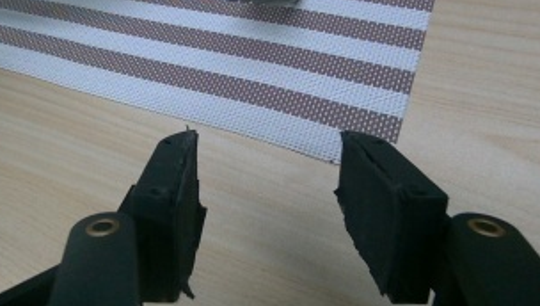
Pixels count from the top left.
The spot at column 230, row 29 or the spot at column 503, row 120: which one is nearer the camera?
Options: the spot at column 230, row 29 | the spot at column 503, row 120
the spot at column 503, row 120
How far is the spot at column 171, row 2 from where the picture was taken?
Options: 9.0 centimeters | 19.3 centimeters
19.3 centimeters
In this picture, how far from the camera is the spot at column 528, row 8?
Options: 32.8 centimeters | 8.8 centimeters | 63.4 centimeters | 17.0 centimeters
17.0 centimeters
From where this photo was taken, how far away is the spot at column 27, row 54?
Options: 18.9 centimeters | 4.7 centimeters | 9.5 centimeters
18.9 centimeters
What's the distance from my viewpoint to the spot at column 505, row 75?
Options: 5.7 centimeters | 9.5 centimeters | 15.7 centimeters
15.7 centimeters
